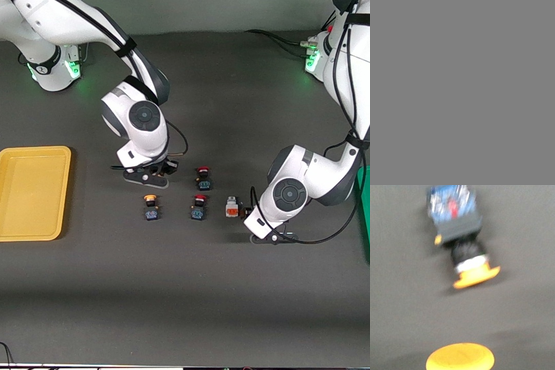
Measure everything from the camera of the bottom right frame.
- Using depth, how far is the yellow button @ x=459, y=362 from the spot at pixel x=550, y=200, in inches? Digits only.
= 6.4
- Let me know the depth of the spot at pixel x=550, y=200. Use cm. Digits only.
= 22.5
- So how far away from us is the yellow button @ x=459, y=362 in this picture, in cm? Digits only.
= 14.1
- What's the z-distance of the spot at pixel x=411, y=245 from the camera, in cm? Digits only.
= 22.7
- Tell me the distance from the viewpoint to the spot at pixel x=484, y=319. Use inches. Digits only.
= 9.2
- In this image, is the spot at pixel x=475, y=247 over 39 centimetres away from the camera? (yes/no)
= No.
